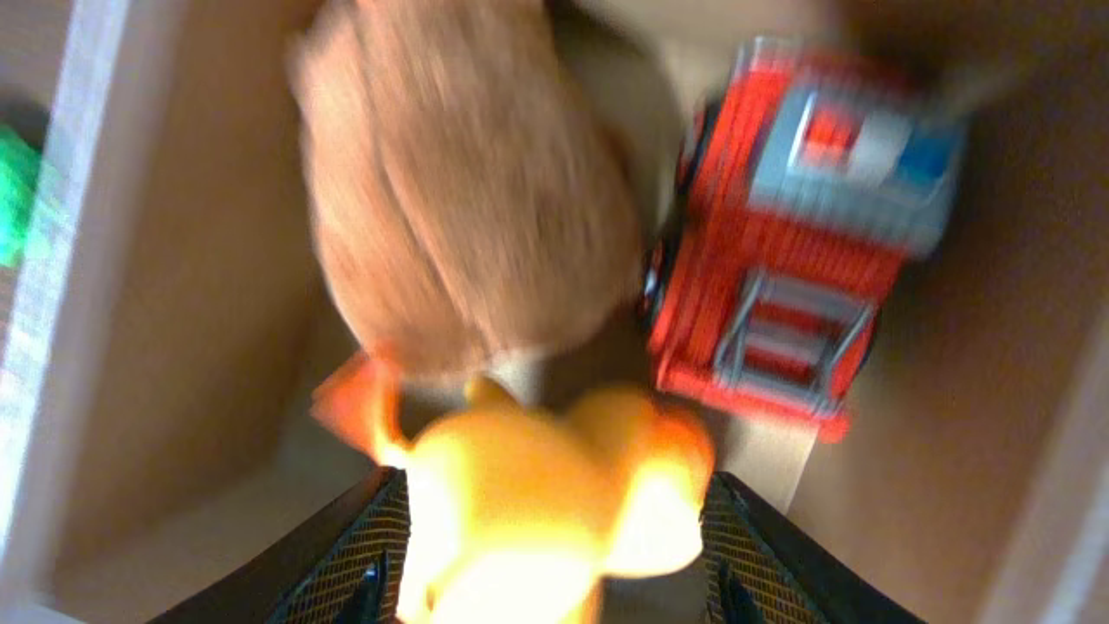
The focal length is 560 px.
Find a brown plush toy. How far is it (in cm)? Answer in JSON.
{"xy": [475, 224], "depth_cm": 11.9}
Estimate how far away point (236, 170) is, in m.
0.141
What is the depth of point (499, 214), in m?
0.120
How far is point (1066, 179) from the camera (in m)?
0.105
